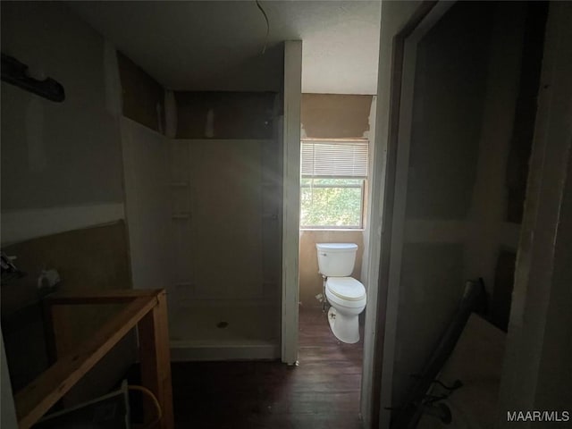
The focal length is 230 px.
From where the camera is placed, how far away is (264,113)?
7.73 feet

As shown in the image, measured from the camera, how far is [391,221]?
1.04 meters

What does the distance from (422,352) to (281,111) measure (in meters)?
2.00

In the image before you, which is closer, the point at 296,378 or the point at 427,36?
the point at 427,36

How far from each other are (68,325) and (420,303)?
5.54 feet

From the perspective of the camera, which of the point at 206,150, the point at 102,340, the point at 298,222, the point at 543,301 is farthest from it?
the point at 206,150

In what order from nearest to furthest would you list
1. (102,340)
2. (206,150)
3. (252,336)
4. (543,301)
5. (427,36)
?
(543,301) < (102,340) < (427,36) < (252,336) < (206,150)

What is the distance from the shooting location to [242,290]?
253 centimetres

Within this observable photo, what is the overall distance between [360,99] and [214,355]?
2.70m

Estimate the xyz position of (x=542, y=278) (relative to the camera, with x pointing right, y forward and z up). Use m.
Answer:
(0.52, 0.47, -0.13)

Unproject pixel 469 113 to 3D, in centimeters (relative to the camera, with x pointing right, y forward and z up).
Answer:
(85, 107, 47)

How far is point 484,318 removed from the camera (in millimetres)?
1030

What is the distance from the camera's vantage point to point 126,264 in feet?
5.22

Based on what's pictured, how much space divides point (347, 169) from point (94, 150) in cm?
213

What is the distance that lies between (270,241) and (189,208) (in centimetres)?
91

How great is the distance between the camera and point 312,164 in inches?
98.1

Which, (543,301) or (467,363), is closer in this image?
(543,301)

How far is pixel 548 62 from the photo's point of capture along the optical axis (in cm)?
46

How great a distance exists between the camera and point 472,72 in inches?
41.3

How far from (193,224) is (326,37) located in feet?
6.56

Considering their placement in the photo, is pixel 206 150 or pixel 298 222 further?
pixel 206 150

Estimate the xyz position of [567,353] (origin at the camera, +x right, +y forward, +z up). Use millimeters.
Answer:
(571, 468, -282)

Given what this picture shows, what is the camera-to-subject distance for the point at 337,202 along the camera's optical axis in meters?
2.55
